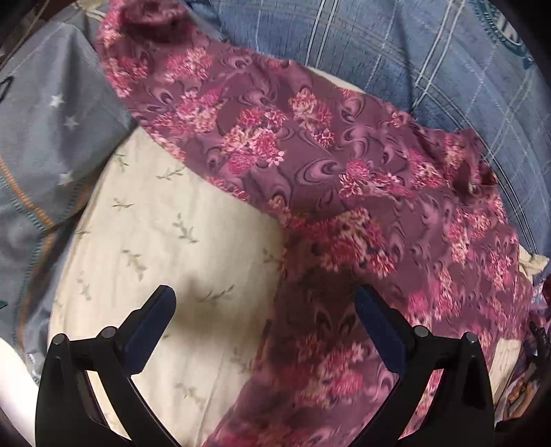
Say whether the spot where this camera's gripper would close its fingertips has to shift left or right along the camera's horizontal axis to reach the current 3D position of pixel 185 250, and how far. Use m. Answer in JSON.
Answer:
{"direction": "left", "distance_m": 0.054}

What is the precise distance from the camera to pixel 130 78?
0.453 ft

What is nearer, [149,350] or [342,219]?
[149,350]

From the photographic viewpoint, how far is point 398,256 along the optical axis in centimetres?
12.8

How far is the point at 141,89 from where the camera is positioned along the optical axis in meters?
0.149

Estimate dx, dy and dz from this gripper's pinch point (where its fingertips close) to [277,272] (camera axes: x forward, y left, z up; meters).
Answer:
(0.007, -0.007, 0.005)

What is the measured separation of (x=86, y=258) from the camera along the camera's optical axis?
12.1cm

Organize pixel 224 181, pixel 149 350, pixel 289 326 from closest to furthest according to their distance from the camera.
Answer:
pixel 149 350 < pixel 289 326 < pixel 224 181

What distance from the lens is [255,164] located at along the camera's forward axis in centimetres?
14.9

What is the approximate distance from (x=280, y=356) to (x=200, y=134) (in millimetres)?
172

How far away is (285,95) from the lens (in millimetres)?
162

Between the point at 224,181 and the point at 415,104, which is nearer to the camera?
the point at 224,181

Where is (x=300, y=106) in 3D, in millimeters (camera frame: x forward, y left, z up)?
(163, -29, 105)

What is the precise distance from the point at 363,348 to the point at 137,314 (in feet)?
0.419

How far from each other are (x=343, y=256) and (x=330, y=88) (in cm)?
15.8

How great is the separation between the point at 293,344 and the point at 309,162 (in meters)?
0.120

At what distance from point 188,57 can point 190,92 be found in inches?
2.37

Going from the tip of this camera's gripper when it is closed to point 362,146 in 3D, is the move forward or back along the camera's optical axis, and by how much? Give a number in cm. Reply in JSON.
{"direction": "forward", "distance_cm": 3.6}

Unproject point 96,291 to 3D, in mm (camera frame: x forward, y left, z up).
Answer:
(114, 126, -48)

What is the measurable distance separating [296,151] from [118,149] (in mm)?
161

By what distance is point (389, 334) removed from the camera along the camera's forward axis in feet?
0.226

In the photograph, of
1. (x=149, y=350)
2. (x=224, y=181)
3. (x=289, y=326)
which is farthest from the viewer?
(x=224, y=181)

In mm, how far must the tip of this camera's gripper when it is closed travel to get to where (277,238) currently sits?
31

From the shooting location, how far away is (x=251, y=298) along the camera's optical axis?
0.426ft

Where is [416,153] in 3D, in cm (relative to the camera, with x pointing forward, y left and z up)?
(17.2, -15.5, 7.6)

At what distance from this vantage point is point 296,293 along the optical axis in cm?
12.6

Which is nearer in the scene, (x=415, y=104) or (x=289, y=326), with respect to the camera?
(x=289, y=326)
